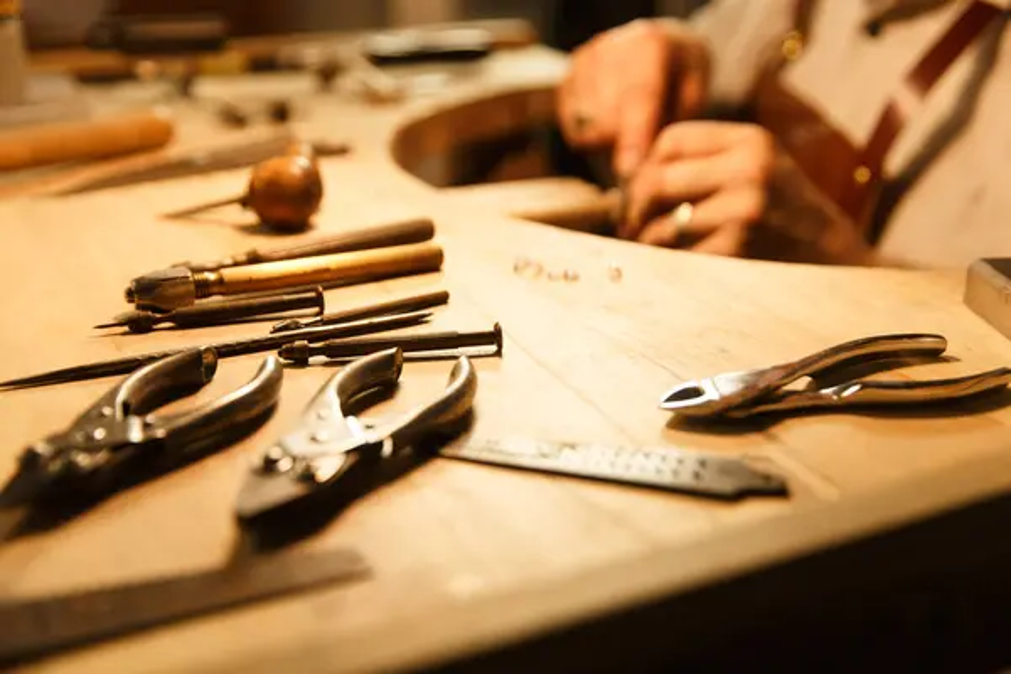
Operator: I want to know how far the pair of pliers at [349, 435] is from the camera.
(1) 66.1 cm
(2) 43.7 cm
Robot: 1
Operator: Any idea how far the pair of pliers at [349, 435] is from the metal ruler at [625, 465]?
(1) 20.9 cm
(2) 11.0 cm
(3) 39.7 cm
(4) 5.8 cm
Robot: 2
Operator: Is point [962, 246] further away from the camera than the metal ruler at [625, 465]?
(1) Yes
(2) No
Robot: 1
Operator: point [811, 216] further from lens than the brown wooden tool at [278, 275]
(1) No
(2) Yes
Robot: 2
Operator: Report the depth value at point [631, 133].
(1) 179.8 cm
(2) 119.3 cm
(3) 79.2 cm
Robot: 2
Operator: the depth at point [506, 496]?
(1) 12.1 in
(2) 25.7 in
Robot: 2
